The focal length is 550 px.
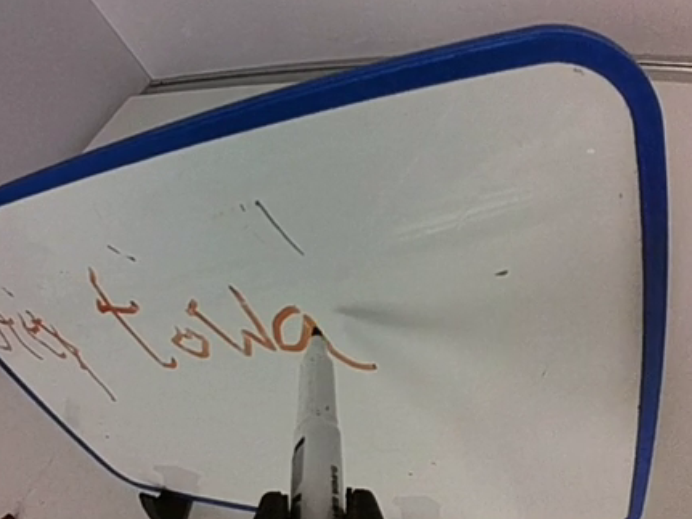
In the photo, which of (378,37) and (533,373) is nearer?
(533,373)

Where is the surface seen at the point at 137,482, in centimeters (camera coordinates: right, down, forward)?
(-13.1, 14.4, 31.6)

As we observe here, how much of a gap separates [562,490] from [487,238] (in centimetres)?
12.4

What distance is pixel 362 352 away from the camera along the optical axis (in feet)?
0.534

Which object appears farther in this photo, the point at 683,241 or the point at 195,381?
the point at 683,241

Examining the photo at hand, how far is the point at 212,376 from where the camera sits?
19.6 cm

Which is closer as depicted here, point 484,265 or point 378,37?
point 484,265

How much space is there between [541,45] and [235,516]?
0.305m

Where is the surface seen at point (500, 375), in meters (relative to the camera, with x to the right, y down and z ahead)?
(0.044, 0.033, 0.153)

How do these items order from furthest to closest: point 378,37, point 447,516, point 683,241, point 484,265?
point 378,37, point 683,241, point 447,516, point 484,265

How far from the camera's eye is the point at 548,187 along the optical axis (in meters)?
0.109

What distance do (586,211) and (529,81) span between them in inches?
1.27

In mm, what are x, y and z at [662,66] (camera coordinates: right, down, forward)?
(252, -149, 372)

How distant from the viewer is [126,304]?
18.2 cm

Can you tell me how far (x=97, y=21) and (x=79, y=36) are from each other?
39mm

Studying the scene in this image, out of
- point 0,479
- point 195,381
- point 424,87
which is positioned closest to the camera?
point 424,87

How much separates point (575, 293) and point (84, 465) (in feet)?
1.270

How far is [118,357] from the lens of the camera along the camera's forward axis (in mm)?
209

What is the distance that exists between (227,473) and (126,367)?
82mm

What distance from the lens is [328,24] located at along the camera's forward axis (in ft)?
1.859

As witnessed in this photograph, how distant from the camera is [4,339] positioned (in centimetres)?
23.8

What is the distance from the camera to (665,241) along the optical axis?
0.110m

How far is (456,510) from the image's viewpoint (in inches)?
8.60
